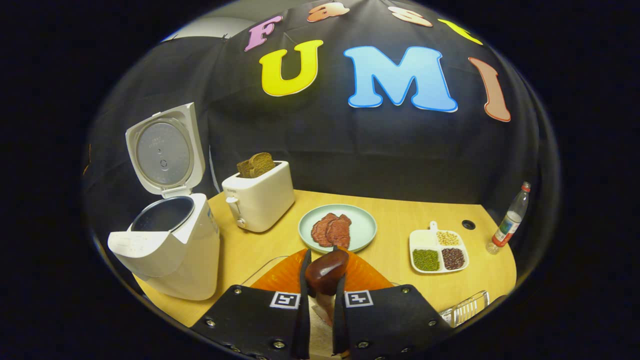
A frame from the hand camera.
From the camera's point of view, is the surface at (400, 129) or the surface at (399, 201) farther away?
the surface at (399, 201)
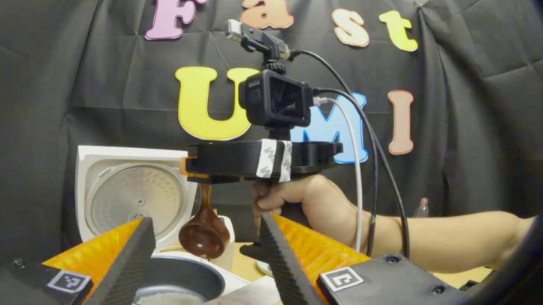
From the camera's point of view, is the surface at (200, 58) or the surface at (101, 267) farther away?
the surface at (200, 58)
